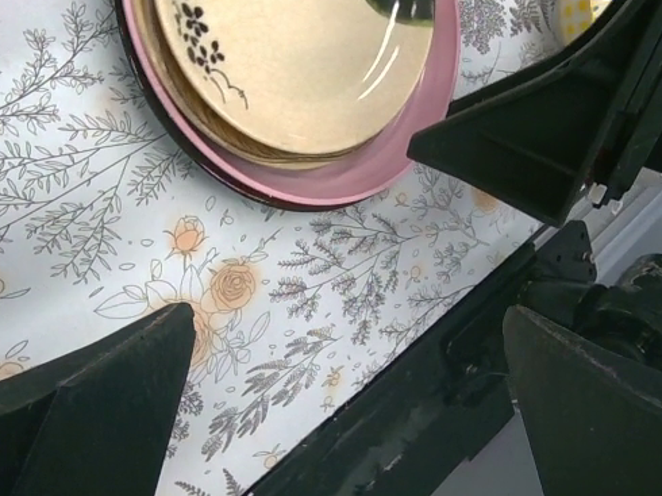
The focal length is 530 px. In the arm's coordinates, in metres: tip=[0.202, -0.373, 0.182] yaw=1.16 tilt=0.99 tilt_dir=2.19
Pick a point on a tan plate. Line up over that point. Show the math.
Tan plate: pixel (277, 30)
Spot straight below the gripper: (161, 269)
Error right in the image ≈ 0.043 m
Error up in the image ≈ 0.118 m
Image right, in the arm's axes = (cos(yaw), sin(yaw)) = (cos(1.16), sin(1.16)) = (0.399, 0.917)
Image up, in the arm's axes = (-sin(yaw), cos(yaw)) = (-0.917, 0.399)
Move = error right × image right + error up × image up = 0.043 × (0.399, 0.917) + 0.118 × (-0.917, 0.399) = (-0.091, 0.087) m
New position = tip + move = (0.202, -0.373) + (-0.091, 0.087) = (0.111, -0.286) m
Length of the move = √((-0.091)² + 0.087²) = 0.126 m
Lined up to begin with (within 0.02 m)? 0.126 ≥ 0.02, so no
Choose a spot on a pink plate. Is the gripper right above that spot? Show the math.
Pink plate: pixel (373, 168)
Spot straight below the gripper: (161, 269)
Error right in the image ≈ 0.109 m
Error up in the image ≈ 0.055 m
Image right, in the arm's axes = (cos(yaw), sin(yaw)) = (cos(1.16), sin(1.16)) = (0.399, 0.917)
Image up, in the arm's axes = (-sin(yaw), cos(yaw)) = (-0.917, 0.399)
Move = error right × image right + error up × image up = 0.109 × (0.399, 0.917) + 0.055 × (-0.917, 0.399) = (-0.007, 0.122) m
New position = tip + move = (0.202, -0.373) + (-0.007, 0.122) = (0.195, -0.251) m
Length of the move = √((-0.007)² + 0.122²) = 0.122 m
Lined up (within 0.02 m)? 0.122 ≥ 0.02, so no
